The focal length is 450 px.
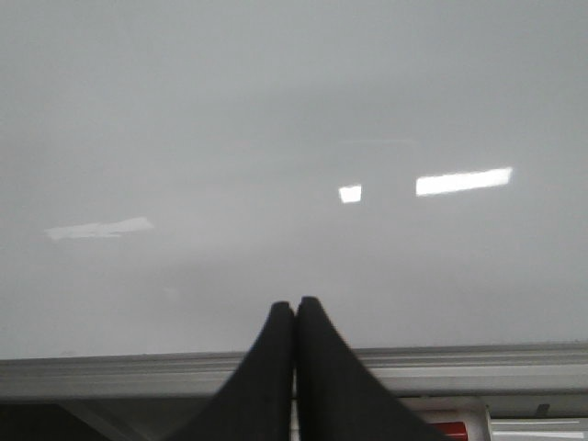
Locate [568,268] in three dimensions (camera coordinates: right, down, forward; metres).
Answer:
(0.111, 0.024, 0.186)

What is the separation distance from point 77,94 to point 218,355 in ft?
0.451

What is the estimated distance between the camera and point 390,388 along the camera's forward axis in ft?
0.645

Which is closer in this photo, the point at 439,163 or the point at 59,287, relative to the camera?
the point at 439,163

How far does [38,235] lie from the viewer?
0.720ft

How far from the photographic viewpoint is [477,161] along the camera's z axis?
0.186 meters

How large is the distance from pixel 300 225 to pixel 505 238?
86 millimetres

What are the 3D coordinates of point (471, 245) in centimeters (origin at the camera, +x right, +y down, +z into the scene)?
(7.3, 1.5, 19.1)

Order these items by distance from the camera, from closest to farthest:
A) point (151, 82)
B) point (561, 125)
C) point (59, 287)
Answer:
point (561, 125) < point (151, 82) < point (59, 287)

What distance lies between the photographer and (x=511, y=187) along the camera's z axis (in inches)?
7.30

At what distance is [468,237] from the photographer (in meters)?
0.190

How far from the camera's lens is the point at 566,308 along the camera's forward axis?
189mm

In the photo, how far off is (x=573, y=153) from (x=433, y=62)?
66mm

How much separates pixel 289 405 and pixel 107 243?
0.567 feet

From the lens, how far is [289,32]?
0.189 metres

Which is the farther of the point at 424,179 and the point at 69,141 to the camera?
the point at 69,141

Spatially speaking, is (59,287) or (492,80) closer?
(492,80)

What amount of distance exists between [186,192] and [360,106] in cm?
8.7

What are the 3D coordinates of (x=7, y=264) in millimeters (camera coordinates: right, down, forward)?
(-142, 26, 223)

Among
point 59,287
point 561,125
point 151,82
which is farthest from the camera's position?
point 59,287

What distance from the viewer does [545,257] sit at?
7.36 inches

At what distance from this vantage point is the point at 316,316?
101 mm

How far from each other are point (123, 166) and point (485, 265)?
0.549 feet
